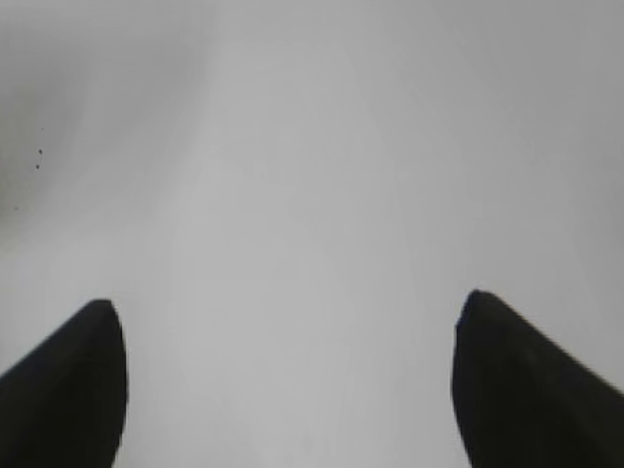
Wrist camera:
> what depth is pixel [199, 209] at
approximately 15.4 in
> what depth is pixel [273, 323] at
approximately 13.9 in
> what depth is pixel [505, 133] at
approximately 16.8 in
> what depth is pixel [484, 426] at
approximately 4.3 in
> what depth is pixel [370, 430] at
approximately 12.8 in
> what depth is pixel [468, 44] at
approximately 18.6 in
